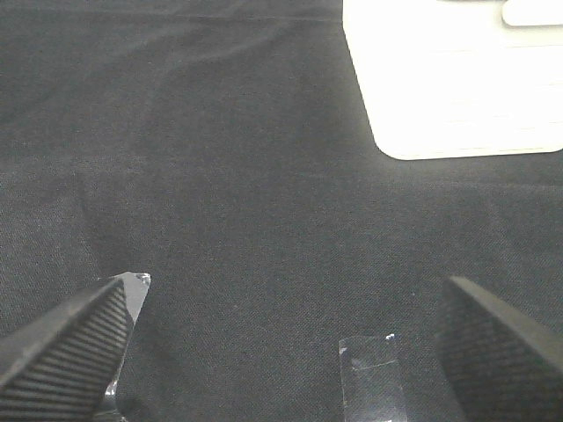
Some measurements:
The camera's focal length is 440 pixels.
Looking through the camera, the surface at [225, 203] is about 448 millimetres away.
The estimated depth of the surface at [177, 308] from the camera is 378 millimetres.
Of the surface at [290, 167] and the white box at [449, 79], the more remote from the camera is the surface at [290, 167].
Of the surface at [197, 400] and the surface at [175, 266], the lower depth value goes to the surface at [197, 400].
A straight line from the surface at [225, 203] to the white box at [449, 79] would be 242 millimetres long.
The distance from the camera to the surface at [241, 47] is 619 millimetres.
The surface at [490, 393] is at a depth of 93 millimetres.
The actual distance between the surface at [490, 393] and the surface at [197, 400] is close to 286 millimetres.
